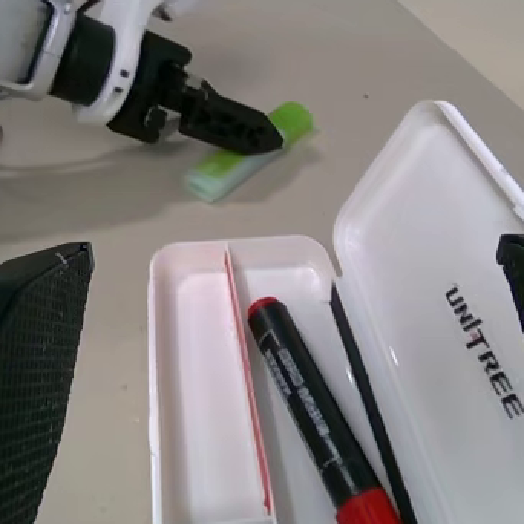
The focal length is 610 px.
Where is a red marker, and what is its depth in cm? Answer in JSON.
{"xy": [368, 518], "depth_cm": 19.3}
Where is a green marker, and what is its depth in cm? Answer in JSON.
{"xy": [224, 167], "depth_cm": 36.1}
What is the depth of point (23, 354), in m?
0.072
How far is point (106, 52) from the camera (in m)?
0.305
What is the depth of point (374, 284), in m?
0.259
